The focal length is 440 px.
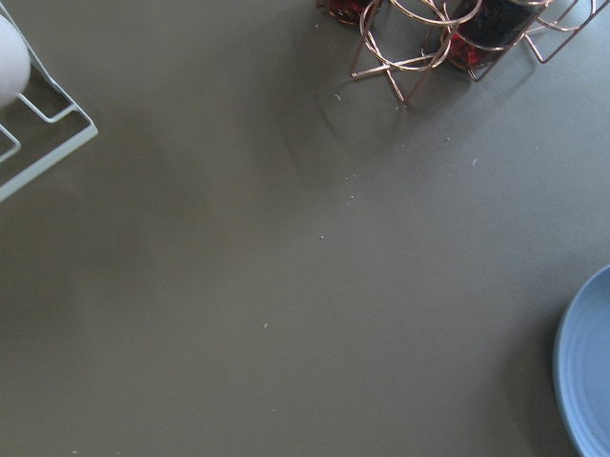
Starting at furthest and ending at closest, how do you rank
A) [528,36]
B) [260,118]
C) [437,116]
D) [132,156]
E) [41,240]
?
[528,36] → [437,116] → [260,118] → [132,156] → [41,240]

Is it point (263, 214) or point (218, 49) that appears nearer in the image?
point (263, 214)

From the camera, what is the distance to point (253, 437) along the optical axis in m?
0.338

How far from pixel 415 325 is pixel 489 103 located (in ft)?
0.817

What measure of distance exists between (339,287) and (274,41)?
25.4 centimetres

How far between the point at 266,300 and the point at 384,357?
0.360ft

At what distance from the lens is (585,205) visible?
444 millimetres

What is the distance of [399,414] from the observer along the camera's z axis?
359mm

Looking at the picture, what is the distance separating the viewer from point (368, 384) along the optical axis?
362 mm

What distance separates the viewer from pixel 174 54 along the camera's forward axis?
1.386 ft

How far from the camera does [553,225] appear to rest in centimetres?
43.2

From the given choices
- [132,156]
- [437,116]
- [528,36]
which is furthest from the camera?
[528,36]

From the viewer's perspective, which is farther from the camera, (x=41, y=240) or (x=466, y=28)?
(x=466, y=28)

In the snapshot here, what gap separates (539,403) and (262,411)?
0.237 meters

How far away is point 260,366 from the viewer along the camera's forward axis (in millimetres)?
354

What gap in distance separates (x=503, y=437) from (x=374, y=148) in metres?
0.276

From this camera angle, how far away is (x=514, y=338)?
0.393 m

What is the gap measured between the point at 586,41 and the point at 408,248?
34.6 centimetres

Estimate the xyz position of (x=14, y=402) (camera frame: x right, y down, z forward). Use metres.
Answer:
(-0.212, 0.125, 0.321)

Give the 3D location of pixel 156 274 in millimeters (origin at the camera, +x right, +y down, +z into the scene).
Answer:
(-121, 36, 362)

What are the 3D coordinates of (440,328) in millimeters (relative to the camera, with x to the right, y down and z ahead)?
(117, 85, 385)

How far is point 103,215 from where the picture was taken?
369 mm
